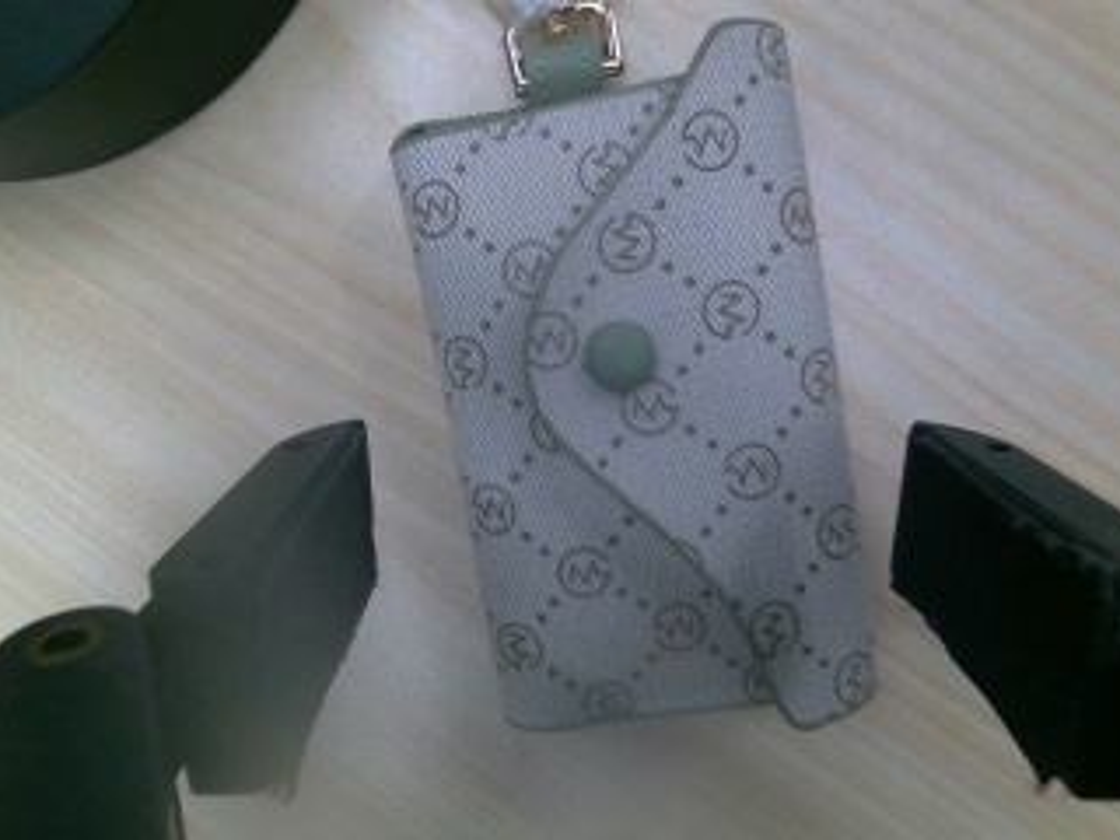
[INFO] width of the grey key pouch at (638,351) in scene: 2.4 inches
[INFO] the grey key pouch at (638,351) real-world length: 3.9 inches
